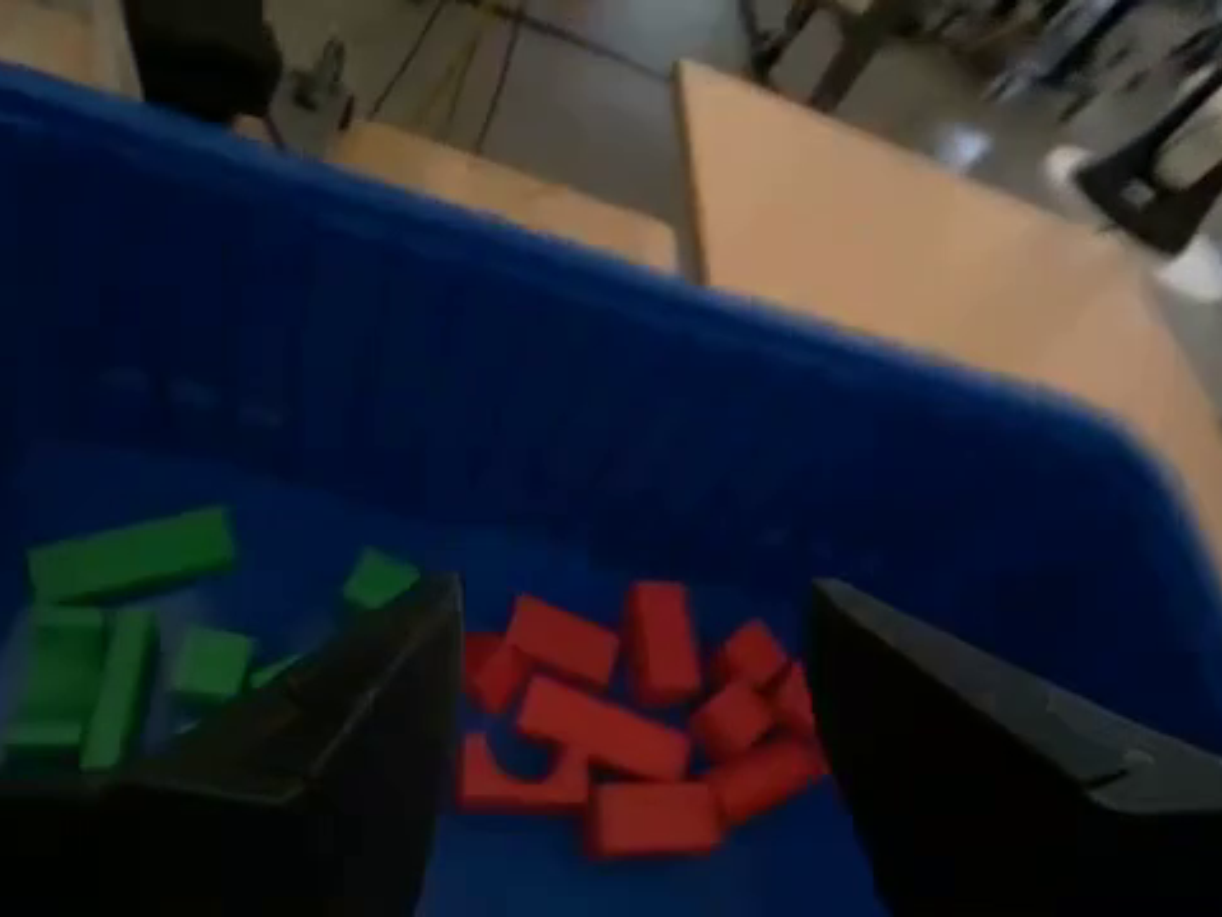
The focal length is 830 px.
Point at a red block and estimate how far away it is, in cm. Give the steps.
Location: (566, 717)
Edge pixels: (522, 701), (686, 764)
Apparent span = √((686 - 522)² + (764 - 701)²) = 176 px
Physical span ≈ 9.4 cm
Depth = focal length × physical span / apparent span = 830 × 9.4 / 176 = 44.3 cm
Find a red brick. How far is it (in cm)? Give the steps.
Location: (556, 638)
Edge pixels: (512, 621), (613, 664)
Apparent span = √((613 - 512)² + (664 - 621)²) = 110 px
Physical span ≈ 6.1 cm
Depth = focal length × physical span / apparent span = 830 × 6.1 / 110 = 46.0 cm
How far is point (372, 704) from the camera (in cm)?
6.9
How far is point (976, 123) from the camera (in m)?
2.850
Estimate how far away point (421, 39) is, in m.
2.014
